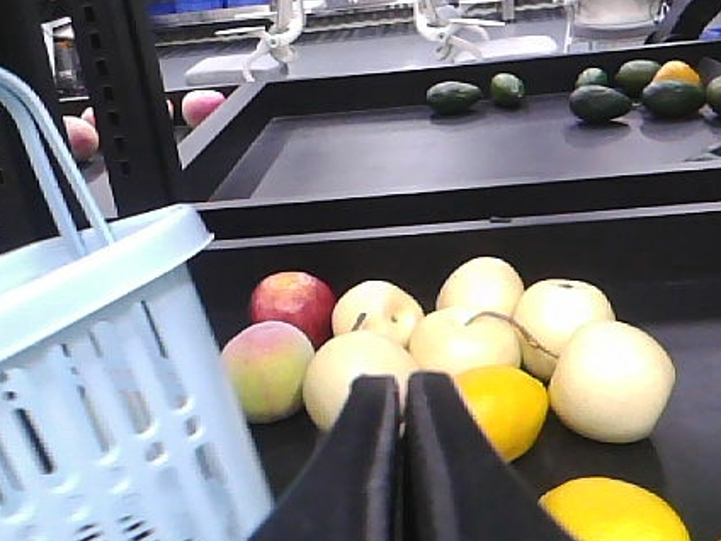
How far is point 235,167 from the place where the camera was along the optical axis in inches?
51.73

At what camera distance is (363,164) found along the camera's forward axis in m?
1.25

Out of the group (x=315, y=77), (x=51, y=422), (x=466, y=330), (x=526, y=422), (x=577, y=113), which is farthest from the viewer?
(x=315, y=77)

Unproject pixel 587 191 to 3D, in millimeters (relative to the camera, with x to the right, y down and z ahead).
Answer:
(239, -83, 876)

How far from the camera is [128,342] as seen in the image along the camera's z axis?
34.2 centimetres

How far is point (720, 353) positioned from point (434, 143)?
28.40 inches

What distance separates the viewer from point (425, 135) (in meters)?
1.36

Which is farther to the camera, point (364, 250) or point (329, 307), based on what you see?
point (364, 250)

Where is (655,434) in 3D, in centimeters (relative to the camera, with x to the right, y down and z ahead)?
(20.3, 11.3, 58.1)

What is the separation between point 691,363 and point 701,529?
7.53 inches

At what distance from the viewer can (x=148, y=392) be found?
0.35 metres

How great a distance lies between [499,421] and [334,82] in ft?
3.70

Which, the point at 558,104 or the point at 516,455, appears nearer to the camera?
the point at 516,455

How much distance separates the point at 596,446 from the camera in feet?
1.89

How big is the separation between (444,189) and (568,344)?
1.103 feet

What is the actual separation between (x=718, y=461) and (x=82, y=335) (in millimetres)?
417

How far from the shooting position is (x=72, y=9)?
30.71 inches

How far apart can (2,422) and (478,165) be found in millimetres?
943

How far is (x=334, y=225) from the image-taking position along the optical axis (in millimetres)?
916

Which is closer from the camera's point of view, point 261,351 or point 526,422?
point 526,422

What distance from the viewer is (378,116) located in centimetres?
152.1

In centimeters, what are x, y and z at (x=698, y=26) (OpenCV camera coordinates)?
(94.3, -68.3, 229.9)

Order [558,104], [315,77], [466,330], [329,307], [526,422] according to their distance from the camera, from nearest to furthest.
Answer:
[526,422] < [466,330] < [329,307] < [558,104] < [315,77]
